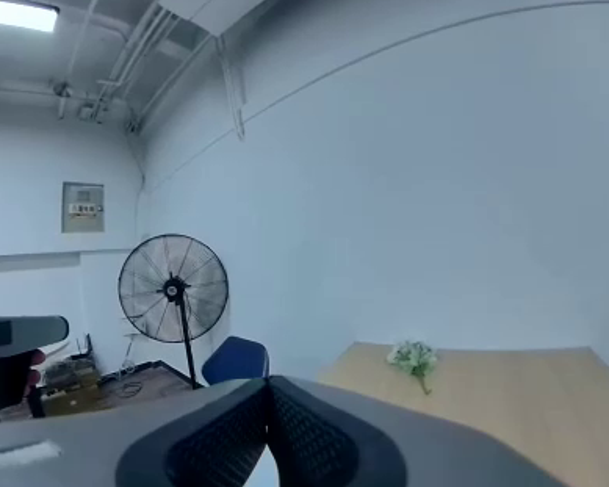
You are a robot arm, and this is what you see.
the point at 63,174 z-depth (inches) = 72
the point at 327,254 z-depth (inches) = 48
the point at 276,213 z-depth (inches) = 55
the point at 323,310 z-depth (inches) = 48
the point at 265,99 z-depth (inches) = 57
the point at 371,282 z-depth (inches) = 43
